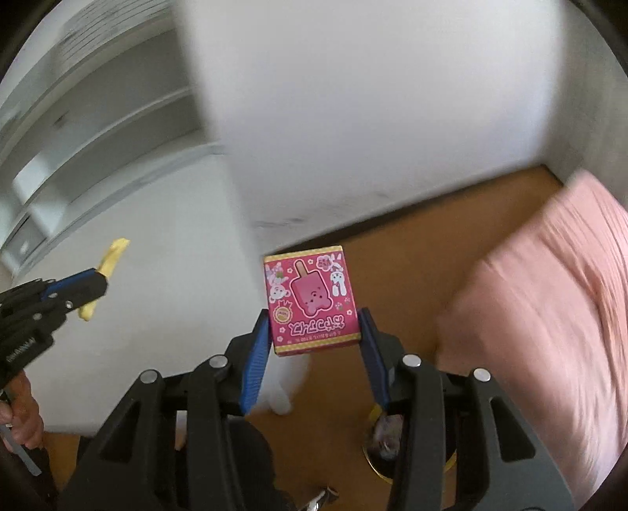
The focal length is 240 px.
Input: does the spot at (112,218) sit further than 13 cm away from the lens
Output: Yep
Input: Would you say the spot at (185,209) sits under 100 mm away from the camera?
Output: Nope
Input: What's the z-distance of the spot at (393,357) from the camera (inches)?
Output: 3.1 in
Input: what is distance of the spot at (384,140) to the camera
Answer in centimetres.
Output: 79.1 cm
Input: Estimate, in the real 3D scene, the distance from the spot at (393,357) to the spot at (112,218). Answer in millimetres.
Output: 449 mm
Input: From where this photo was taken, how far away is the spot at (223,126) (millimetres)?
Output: 543 mm
